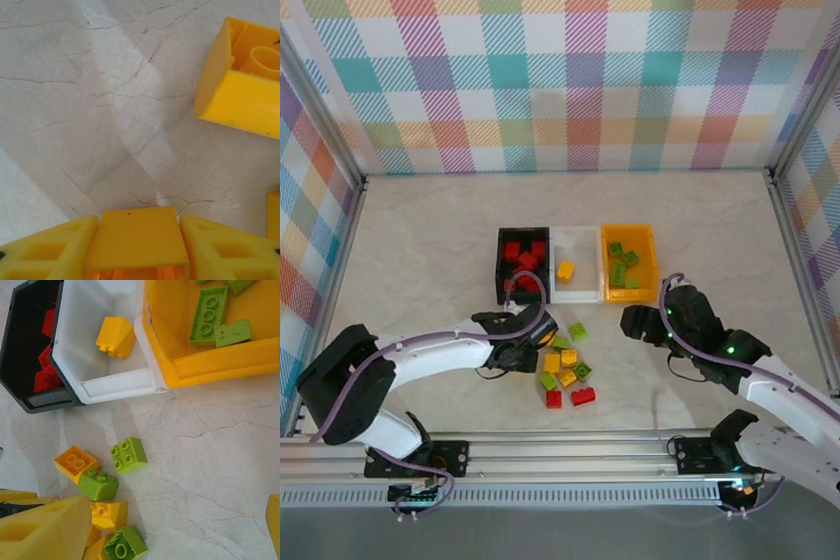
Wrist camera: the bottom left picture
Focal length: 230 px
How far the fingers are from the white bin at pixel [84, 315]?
27.9 centimetres.
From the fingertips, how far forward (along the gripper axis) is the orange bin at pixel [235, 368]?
12.8 centimetres.
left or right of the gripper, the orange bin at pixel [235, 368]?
Right.
